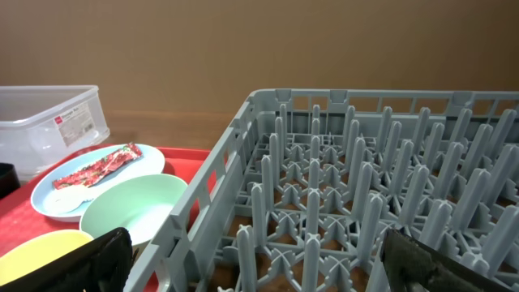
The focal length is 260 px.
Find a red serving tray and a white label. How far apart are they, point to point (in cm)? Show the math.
Red serving tray: at (24, 224), depth ≈ 34.4 cm
White label: at (75, 121), depth ≈ 48.3 cm
Difference across the image ≈ 15.2 cm
Depth difference = 48.3 - 34.4 = 13.9 cm
Total distance = √(difference across the image² + depth difference²) = √(15.2² + 13.9²) = 20.6 cm
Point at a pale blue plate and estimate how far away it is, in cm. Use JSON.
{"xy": [148, 165], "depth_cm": 44.1}
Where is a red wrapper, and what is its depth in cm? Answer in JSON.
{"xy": [87, 177], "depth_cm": 41.0}
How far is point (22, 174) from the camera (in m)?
0.416
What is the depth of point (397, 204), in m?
0.323
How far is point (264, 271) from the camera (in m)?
0.265
